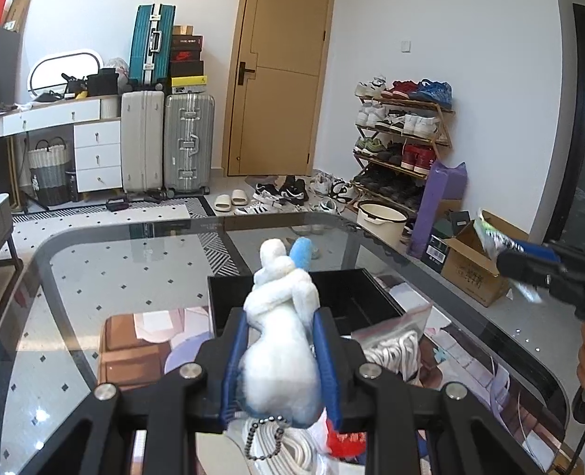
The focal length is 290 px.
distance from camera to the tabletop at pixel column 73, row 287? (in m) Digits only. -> 0.321
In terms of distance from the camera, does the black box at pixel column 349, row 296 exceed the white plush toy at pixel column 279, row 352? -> yes
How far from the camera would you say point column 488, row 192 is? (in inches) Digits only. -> 53.8
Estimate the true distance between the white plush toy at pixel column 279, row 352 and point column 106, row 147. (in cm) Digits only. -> 204.7
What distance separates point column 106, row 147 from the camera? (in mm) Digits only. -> 1581
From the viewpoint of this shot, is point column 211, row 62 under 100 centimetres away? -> no
